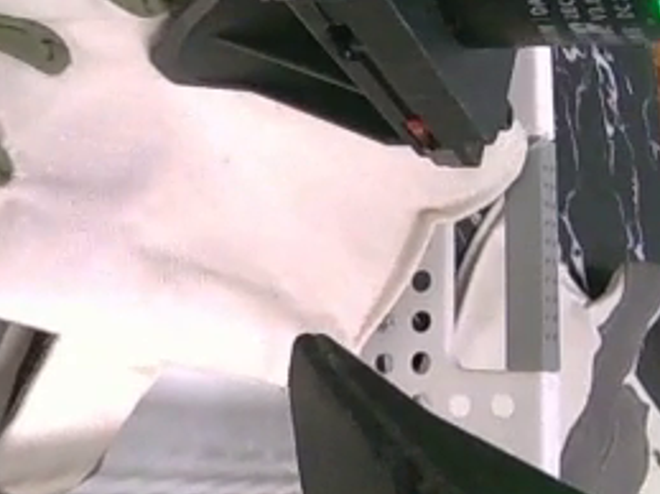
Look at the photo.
Input: In this image, is the spot at pixel x=572, y=248 over 42 cm away from the camera?
Output: Yes
Input: Next: the spot at pixel x=401, y=187 or the spot at pixel x=595, y=334, which is closer to the camera?
Output: Should be the spot at pixel x=401, y=187.
Input: Which one's nearer, the spot at pixel x=360, y=110 or the spot at pixel x=465, y=123?
Output: The spot at pixel x=465, y=123.
Input: I want to know how far the spot at pixel x=207, y=52 is from the camera.
Output: 24.9 cm, roughly.
Input: Is the spot at pixel x=286, y=342 less than 70 cm from the camera?
Output: Yes
Input: If you measured straight from the spot at pixel x=465, y=123 to the spot at pixel x=595, y=334 with a ruler, what would you get?
Output: roughly 33.6 cm
